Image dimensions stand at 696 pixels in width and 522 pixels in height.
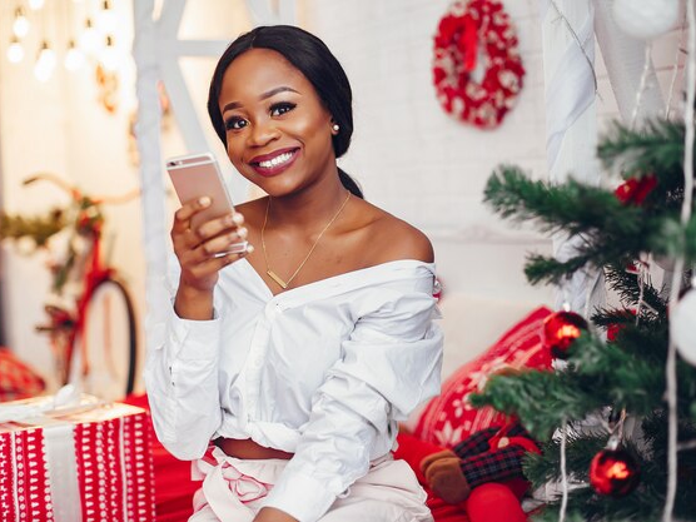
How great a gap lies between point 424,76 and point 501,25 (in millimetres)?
458

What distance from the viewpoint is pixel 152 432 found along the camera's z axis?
263 centimetres

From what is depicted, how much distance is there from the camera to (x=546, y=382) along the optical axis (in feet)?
3.30

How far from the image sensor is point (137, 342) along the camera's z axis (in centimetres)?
529

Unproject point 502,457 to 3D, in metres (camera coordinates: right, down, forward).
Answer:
(0.33, 0.42, 2.02)

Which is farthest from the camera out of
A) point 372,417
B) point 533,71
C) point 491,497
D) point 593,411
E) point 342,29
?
point 342,29

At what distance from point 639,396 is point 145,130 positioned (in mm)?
2474

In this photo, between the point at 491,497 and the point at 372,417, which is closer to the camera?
the point at 372,417

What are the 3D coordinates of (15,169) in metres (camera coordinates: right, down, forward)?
(-2.02, -0.56, 5.82)

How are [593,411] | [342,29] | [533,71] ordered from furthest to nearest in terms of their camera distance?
1. [342,29]
2. [533,71]
3. [593,411]

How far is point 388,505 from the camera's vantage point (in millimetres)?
1528

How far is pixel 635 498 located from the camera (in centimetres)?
104

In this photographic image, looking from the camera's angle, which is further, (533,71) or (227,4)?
(227,4)

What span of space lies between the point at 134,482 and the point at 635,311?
120cm

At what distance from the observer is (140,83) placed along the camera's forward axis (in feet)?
10.2

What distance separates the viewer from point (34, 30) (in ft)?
19.8

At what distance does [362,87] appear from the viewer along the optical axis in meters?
3.65

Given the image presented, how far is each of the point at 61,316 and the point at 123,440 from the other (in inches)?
139

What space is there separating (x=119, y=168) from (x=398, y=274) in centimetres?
425

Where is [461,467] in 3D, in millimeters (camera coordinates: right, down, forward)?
(243, 442, 2039)

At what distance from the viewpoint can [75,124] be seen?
19.7 feet

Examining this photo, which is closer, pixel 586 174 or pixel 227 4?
pixel 586 174

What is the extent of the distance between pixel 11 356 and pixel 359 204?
4005 millimetres
